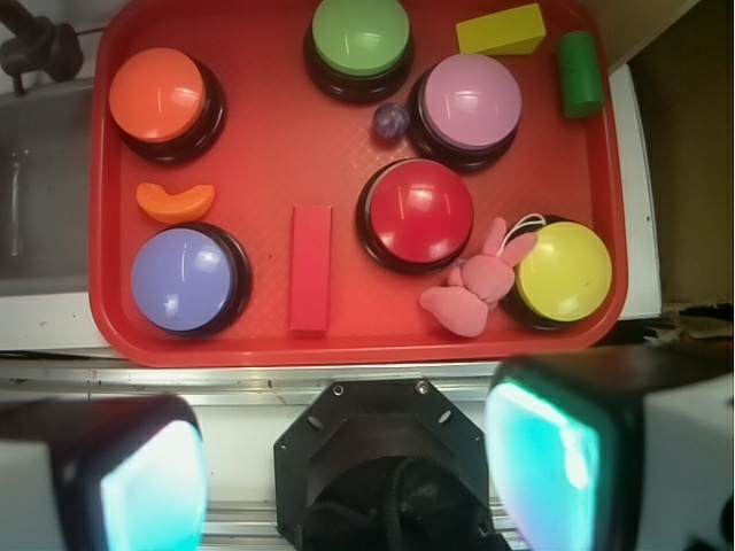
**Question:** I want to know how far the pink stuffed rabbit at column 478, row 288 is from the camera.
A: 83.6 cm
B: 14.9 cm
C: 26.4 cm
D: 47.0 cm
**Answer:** C

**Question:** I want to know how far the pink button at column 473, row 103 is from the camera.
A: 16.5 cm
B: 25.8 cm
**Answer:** B

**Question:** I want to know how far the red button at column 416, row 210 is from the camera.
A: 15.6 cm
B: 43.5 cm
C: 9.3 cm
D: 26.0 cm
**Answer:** D

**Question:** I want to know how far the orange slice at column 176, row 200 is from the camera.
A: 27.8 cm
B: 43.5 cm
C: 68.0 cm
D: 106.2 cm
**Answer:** A

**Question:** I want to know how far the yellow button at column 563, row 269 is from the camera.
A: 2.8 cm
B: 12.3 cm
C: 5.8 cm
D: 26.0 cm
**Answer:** D

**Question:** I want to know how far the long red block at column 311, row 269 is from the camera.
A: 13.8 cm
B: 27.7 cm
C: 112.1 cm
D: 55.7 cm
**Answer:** B

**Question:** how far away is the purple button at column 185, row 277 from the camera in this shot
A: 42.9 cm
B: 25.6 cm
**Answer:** B

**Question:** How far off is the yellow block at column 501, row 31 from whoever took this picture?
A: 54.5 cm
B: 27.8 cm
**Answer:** B

